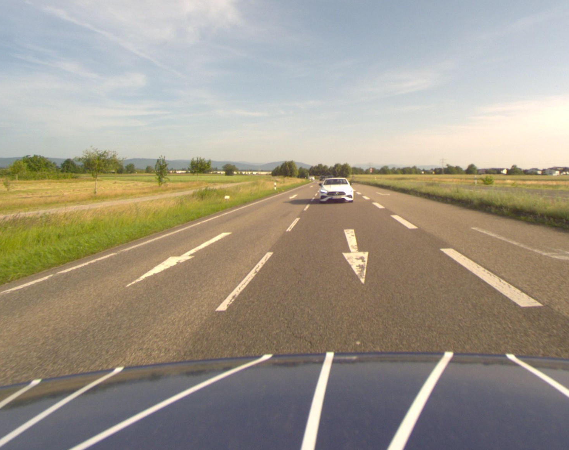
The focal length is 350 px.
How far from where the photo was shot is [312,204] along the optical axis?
1992 cm

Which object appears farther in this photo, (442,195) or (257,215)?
(442,195)

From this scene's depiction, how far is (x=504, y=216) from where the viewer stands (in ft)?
35.9

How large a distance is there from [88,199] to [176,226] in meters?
23.3

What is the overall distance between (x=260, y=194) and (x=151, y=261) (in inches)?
963

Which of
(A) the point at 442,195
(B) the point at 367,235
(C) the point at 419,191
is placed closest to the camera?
(B) the point at 367,235

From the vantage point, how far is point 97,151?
3557 cm

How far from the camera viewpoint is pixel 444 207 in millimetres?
15205

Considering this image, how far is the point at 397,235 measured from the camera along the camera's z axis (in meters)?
9.25

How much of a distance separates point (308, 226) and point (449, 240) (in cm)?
476

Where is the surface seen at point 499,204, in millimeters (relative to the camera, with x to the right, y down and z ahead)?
(7959, -706, 12061)

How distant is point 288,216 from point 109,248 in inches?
274

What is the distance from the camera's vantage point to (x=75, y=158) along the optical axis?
35.7 m

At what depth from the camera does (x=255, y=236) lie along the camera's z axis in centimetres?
1044

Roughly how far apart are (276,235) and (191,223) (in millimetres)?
4899

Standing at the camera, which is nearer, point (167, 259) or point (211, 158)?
point (167, 259)

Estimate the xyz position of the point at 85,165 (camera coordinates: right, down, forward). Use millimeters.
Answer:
(-18694, -5926, 35910)

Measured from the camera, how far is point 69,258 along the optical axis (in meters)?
8.31

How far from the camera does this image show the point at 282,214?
52.0ft

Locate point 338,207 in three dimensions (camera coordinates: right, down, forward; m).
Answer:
(2.83, -0.92, 17.56)

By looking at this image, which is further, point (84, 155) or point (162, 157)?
point (162, 157)

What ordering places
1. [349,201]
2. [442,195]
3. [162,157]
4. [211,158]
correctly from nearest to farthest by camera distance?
1. [442,195]
2. [349,201]
3. [162,157]
4. [211,158]

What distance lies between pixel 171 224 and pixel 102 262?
459 centimetres
